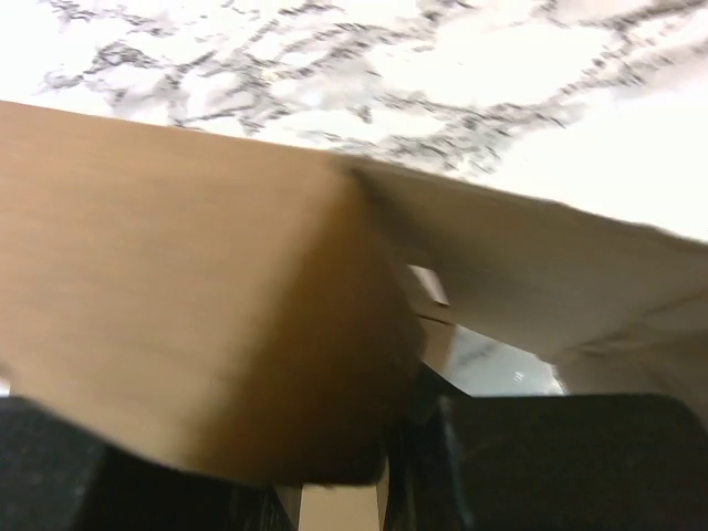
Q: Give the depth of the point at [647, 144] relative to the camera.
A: 0.139 m
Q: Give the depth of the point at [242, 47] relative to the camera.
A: 0.190 m
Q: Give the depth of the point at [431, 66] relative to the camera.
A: 0.162 m
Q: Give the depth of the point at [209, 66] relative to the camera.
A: 0.197 m
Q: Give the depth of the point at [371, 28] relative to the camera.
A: 0.170 m
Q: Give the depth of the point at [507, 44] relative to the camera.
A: 0.153 m
